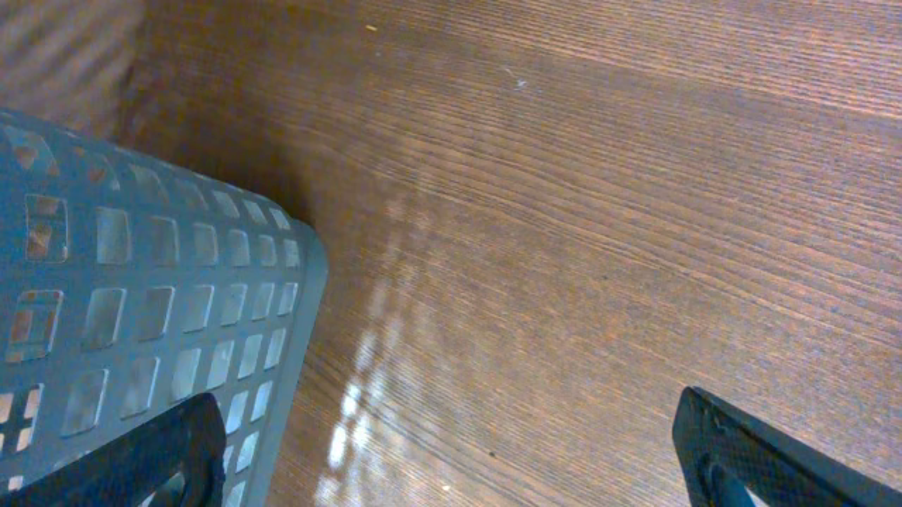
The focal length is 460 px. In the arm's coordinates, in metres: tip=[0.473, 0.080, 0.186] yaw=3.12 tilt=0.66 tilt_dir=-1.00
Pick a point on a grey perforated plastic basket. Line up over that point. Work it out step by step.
Grey perforated plastic basket: pixel (164, 268)
Going straight down, the gripper lands at: (579, 335)
Offset right in the picture ≈ -0.157 m
Offset up in the picture ≈ 0.035 m
Picture right, in the arm's axes = (cos(yaw), sin(yaw)) = (cos(3.12), sin(3.12)) = (-1.000, 0.022)
Picture up, in the arm's axes = (-sin(yaw), cos(yaw)) = (-0.022, -1.000)
Move = offset right · picture right + offset up · picture up = -0.157 · (-1.000, 0.022) + 0.035 · (-0.022, -1.000) = (0.156, -0.038) m
New position = tip + move = (0.473, 0.080) + (0.156, -0.038) = (0.629, 0.042) m
Distance to move = √(0.156² + (-0.038)²) = 0.161 m
Lined up before the move (within 0.02 m)? 0.161 ≥ 0.02, so no
